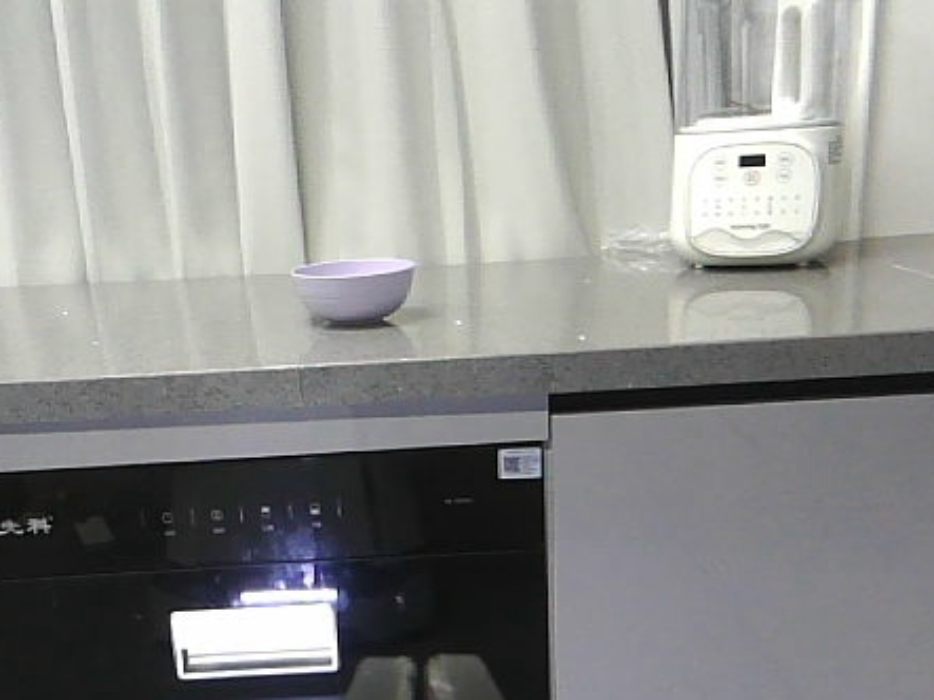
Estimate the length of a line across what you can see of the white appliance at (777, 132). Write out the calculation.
Real size ≈ 18.8 cm
Edge pixels: (676, 131), (841, 133)
Apparent size = √((841 − 676)² + (133 − 131)²) = 165 px
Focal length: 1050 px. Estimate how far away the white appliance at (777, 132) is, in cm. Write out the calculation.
Depth = focal length × real size / apparent size = 1050 × 18.8 / 165 = 119.6 cm
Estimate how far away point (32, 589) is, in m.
1.028
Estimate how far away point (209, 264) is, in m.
1.550
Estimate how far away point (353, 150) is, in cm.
151.6
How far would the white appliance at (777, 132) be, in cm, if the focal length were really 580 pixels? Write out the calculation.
Depth = focal length × real size / apparent size = 580 × 18.8 / 165 = 66.1 cm
